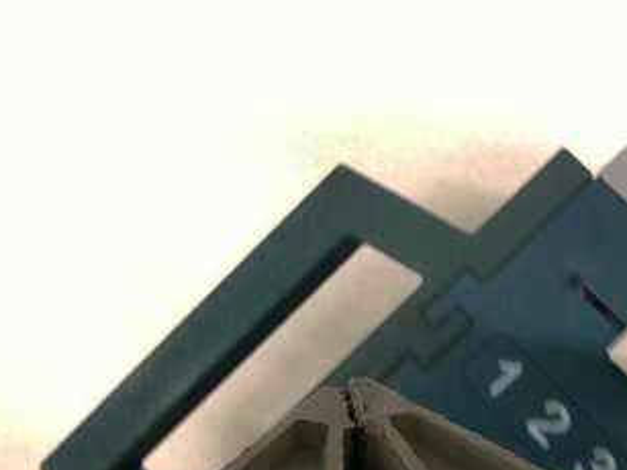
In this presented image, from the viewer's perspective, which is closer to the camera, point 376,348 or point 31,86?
point 376,348

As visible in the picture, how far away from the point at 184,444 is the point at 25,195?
11.8 centimetres

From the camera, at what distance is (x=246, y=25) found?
1.094 ft

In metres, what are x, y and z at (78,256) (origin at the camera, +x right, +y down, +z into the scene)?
(-0.092, 0.008, 0.338)

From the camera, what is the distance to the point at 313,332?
316mm

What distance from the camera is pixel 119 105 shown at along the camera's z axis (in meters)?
0.342

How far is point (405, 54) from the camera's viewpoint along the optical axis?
1.045 ft

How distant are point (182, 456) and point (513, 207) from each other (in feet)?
0.546

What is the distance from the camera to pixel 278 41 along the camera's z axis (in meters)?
0.330

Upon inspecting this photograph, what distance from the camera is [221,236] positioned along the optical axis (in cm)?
32.6

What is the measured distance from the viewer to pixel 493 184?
306 millimetres

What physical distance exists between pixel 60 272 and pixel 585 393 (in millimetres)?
210

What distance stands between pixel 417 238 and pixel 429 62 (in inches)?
4.41

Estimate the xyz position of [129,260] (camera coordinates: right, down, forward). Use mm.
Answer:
(-71, 10, 333)

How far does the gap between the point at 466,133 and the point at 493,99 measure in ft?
0.050

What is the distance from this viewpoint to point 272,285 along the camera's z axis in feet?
0.766

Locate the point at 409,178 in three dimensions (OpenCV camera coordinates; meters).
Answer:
(0.034, -0.020, 0.313)

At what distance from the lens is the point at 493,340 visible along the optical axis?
0.218 metres

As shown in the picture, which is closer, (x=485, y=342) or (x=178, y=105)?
(x=485, y=342)

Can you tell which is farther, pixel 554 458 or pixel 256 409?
pixel 256 409

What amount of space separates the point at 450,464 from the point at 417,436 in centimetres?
1.0

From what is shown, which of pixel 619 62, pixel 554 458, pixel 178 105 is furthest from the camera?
pixel 178 105

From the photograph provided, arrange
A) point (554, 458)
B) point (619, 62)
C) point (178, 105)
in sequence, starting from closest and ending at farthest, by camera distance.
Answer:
point (554, 458) < point (619, 62) < point (178, 105)
